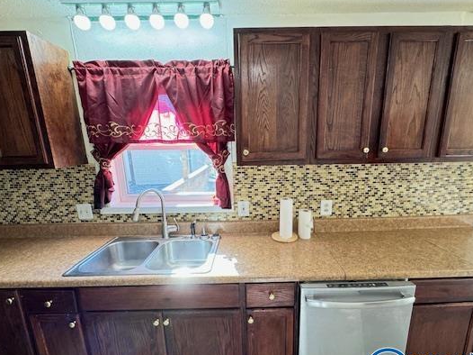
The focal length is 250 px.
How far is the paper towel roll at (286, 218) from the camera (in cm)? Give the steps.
Edges: (287, 197), (286, 239)
Physical span ≈ 28.1 cm
Apparent span = sqrt((287 - 286)^2 + (239 - 197)^2) = 42 px
Distance from the camera = focal length * physical span / apparent span = 250 * 28.1 / 42 = 167.3 cm
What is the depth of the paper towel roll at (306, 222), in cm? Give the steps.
Edges: (305, 209), (305, 239)
Physical span ≈ 21.2 cm
Apparent span = 239 - 209 = 30 px
Distance from the camera = focal length * physical span / apparent span = 250 * 21.2 / 30 = 176.7 cm
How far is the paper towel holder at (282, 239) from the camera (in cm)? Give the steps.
Edges: (271, 236), (297, 238)
Physical span ≈ 18.6 cm
Apparent span = sqrt((297 - 271)^2 + (238 - 236)^2) = 26 px
Distance from the camera = focal length * physical span / apparent span = 250 * 18.6 / 26 = 178.8 cm
